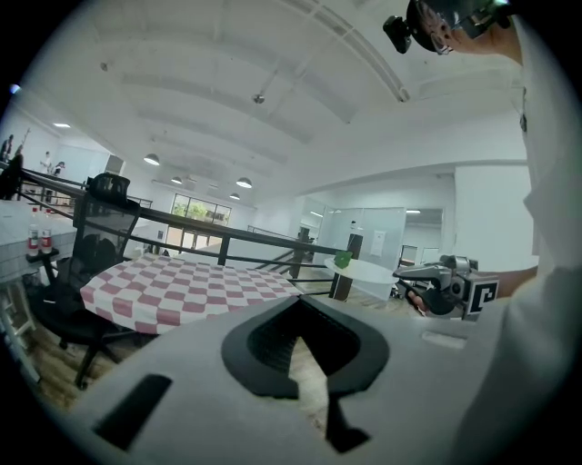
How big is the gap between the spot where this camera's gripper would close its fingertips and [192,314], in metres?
0.535

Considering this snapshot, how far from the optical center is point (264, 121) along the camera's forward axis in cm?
310.3

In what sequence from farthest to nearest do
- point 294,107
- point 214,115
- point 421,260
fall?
point 421,260 > point 214,115 > point 294,107

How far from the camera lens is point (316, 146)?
330.9 cm

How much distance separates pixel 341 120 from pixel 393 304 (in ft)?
14.972

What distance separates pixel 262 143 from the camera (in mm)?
4030

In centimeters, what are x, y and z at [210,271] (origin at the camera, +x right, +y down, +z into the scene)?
(-56.0, 26.9, 81.8)

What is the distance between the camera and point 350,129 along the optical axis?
235.8 cm

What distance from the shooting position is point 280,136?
3625 mm

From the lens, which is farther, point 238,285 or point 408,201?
point 408,201

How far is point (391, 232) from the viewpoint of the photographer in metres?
3.296

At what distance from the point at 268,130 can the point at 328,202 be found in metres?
3.280

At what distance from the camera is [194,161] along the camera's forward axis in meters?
4.824

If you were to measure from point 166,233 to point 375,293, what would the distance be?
8.625m

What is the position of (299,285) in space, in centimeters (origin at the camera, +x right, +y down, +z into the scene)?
(13.3, 133.4, 321.3)

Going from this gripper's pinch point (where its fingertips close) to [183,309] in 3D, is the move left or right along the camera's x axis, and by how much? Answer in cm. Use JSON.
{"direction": "left", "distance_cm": 42.6}

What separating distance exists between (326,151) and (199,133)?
4236 mm

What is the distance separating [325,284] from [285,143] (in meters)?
4.381

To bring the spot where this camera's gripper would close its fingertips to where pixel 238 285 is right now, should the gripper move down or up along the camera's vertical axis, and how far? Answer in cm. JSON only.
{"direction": "down", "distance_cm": 26.9}

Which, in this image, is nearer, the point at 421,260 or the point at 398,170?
the point at 398,170

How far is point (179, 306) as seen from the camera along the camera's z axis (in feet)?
1.296

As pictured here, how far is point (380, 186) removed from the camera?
3.639m

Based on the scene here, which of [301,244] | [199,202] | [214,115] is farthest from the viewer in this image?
[199,202]

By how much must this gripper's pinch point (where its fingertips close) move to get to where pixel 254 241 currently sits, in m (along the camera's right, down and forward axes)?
(-0.361, 0.035, 1.074)

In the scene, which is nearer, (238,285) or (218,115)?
(238,285)

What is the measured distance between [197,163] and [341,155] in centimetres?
590.5

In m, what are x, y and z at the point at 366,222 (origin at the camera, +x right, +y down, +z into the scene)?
(2.263, -0.258, 4.039)
